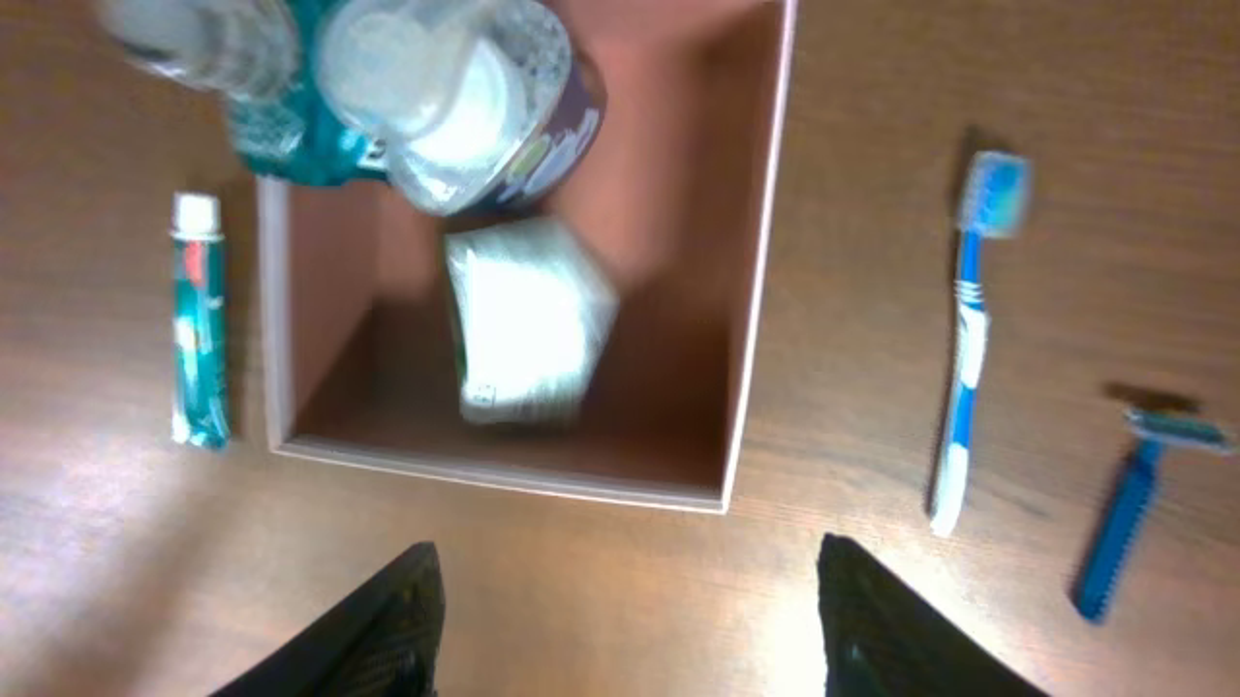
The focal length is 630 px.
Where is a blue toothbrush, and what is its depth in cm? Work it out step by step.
Pixel: (996, 186)
Edges: (930, 505), (1004, 153)
Size in the image = √((1004 − 930)² + (505 − 153)²) = 360 px
True size ≈ 17.8 cm
Distance = focal length × true size ÷ size in the image = 630 × 17.8 ÷ 360 = 31.1 cm
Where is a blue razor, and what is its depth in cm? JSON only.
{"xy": [1165, 432], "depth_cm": 29.4}
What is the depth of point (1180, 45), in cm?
27.7
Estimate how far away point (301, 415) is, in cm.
27.6
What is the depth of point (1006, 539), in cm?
32.9
